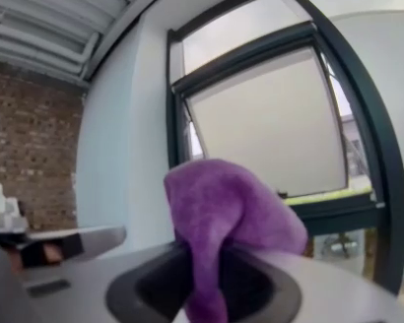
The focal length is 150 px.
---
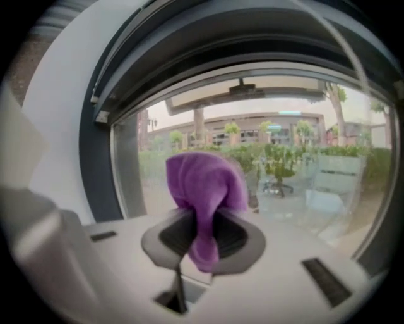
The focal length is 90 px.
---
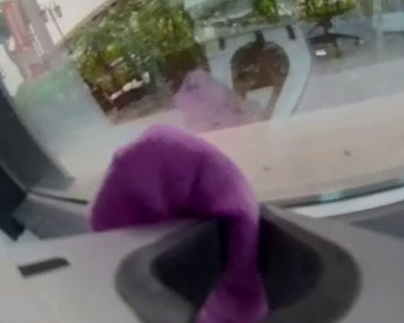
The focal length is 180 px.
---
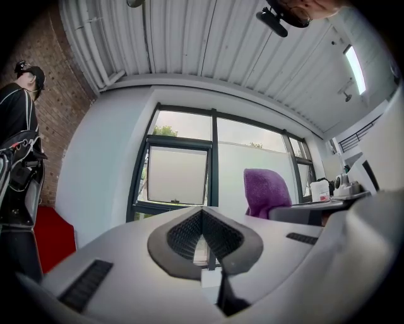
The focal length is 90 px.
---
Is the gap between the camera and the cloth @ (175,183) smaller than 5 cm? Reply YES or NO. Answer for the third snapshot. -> NO.
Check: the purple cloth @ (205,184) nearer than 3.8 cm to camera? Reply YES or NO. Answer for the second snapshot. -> NO.
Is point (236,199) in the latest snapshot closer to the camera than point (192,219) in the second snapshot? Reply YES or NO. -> NO.
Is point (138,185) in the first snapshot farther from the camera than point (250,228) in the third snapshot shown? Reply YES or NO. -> YES.
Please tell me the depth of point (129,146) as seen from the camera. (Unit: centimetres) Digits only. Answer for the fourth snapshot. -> 80.9
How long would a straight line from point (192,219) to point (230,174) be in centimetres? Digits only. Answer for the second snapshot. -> 5.8
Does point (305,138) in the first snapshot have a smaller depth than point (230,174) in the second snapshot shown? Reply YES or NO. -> NO.
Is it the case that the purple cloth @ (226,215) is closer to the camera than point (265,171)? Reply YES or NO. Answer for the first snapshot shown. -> YES.
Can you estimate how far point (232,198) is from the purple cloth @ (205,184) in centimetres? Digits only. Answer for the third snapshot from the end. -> 2.9
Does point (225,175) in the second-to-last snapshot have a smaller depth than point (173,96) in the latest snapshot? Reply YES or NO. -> YES.
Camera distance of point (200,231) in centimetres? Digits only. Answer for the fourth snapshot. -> 9.5
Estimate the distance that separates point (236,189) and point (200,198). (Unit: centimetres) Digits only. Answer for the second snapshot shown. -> 3.6
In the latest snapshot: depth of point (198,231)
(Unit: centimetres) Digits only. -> 9.2
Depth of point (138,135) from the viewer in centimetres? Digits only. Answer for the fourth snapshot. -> 93.6
